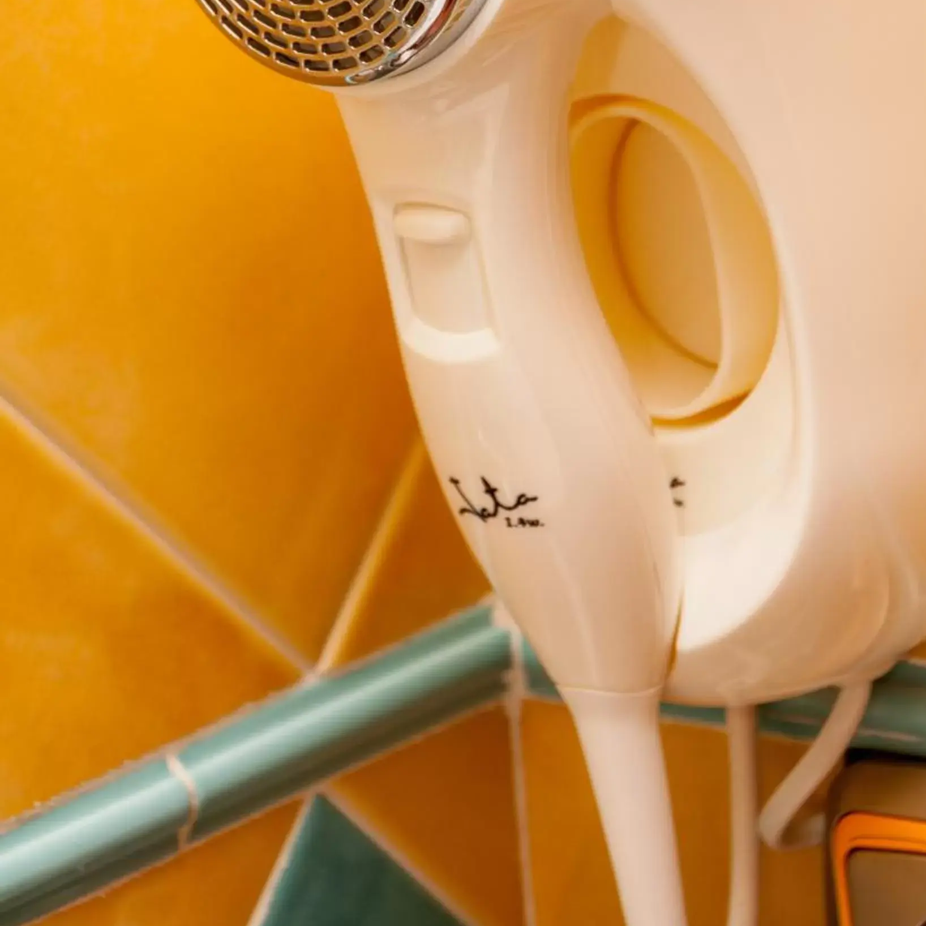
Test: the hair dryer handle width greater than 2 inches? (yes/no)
No.
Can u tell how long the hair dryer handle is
Approximately 4 inches.
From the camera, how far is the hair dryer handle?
17 inches from the camera.
